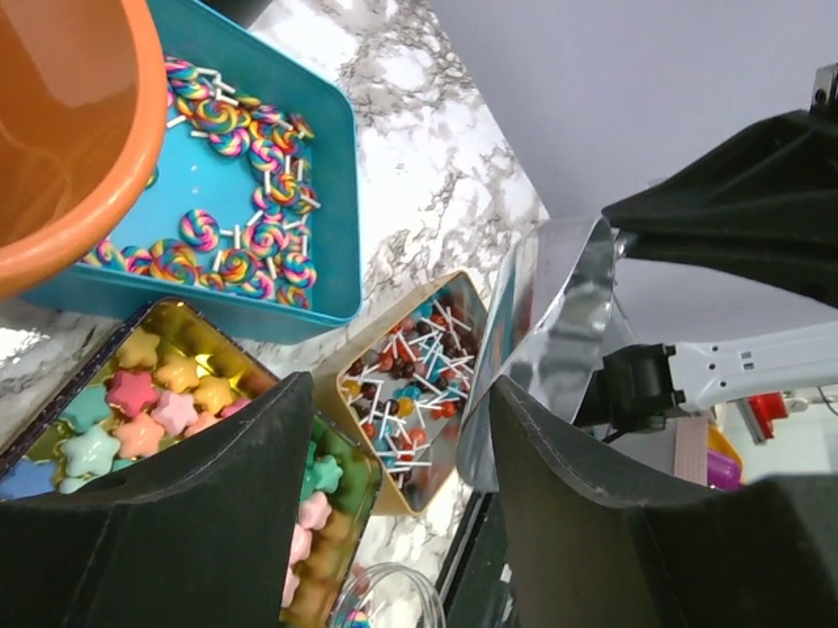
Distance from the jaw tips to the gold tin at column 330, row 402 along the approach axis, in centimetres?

about 9 cm

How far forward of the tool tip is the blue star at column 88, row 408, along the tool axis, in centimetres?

about 4 cm

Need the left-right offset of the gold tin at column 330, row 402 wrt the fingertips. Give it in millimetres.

52 mm to the left

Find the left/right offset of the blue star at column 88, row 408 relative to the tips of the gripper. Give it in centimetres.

15 cm to the left

